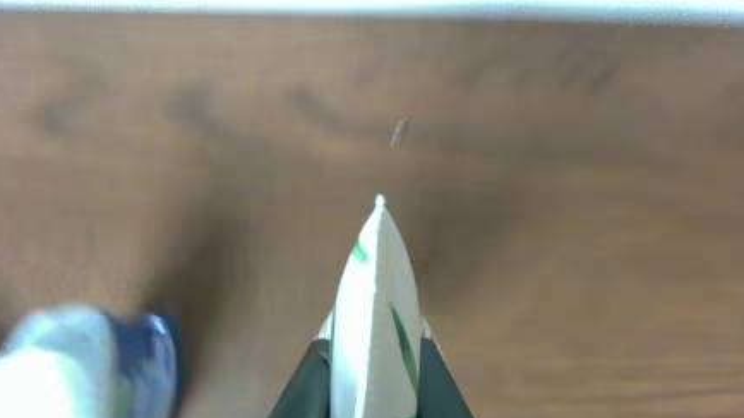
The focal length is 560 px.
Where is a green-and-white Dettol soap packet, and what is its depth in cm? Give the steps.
Position in the image: (376, 314)
Endpoints: (331, 344), (419, 344)
Apparent span = 419 - 331 = 88 px
Actual span ≈ 1.2 cm
Depth = focal length × actual span / apparent span = 560 × 1.2 / 88 = 7.6 cm
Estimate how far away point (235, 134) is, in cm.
36.8
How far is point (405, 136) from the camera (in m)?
0.366
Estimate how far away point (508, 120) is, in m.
0.368
